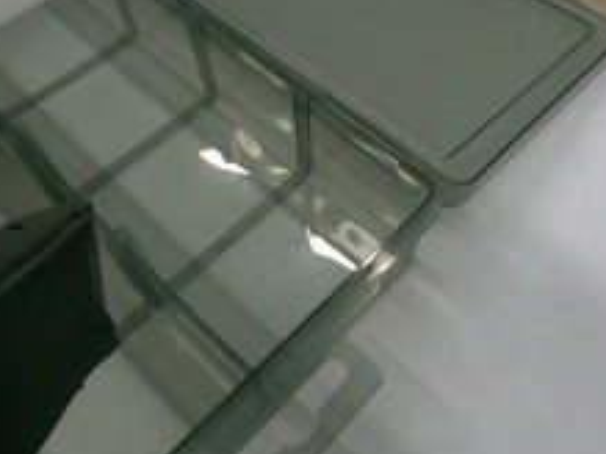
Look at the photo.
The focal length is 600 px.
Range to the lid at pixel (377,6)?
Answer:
24.0 centimeters
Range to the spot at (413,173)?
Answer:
15.5 centimeters
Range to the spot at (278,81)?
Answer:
17.8 centimeters
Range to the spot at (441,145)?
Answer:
20.0 centimeters
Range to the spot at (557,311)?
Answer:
17.6 centimeters
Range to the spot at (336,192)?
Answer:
19.6 centimeters
